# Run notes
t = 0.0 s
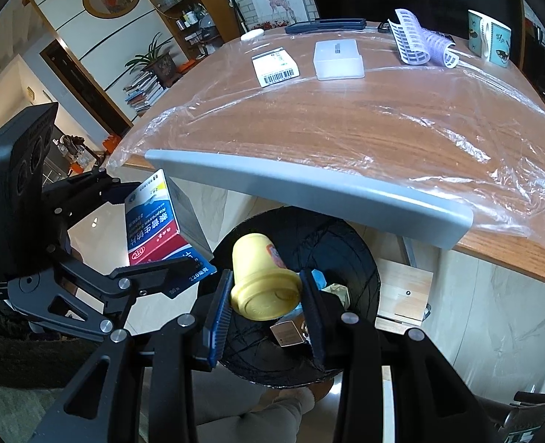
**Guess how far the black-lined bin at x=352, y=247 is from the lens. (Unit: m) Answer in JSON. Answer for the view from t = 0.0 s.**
{"result_m": 0.28}

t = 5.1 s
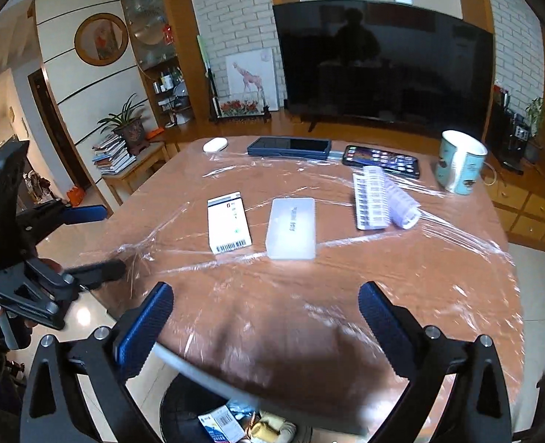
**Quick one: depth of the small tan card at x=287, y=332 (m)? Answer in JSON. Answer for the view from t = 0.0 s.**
{"result_m": 0.36}

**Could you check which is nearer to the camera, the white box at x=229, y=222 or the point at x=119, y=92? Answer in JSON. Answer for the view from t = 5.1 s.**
{"result": "white box at x=229, y=222"}

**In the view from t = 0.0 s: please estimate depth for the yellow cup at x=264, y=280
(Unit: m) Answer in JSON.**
{"result_m": 0.10}

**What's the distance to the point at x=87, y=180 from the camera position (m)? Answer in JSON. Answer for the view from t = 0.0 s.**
{"result_m": 0.15}

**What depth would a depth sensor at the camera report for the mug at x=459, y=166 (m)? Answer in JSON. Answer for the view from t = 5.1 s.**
{"result_m": 0.25}

